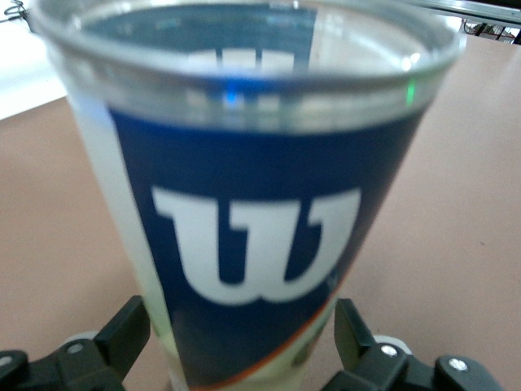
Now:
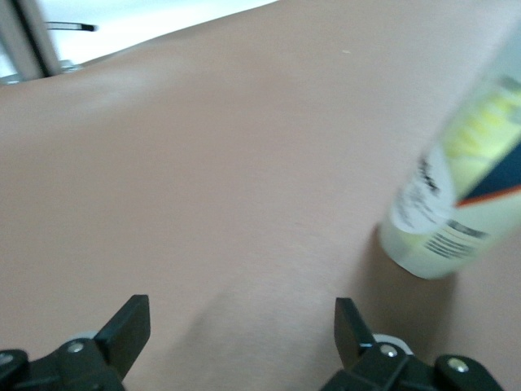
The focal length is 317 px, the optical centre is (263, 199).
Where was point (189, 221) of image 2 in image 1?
out of view
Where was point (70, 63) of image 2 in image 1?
out of view
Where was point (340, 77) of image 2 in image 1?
hidden
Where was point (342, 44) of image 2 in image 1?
hidden
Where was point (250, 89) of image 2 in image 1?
[65, 181]
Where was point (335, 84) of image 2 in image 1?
hidden
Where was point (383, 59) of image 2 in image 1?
hidden
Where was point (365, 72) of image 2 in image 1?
hidden
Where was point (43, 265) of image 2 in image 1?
out of view
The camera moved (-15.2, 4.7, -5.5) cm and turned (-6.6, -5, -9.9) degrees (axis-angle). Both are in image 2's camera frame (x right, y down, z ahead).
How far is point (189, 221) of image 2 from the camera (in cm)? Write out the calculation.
In image 1: out of view, so can't triangulate
Estimated depth ≈ 25.5 cm
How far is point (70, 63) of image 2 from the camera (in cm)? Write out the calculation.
In image 1: out of view, so can't triangulate
Estimated depth ≈ 37.1 cm
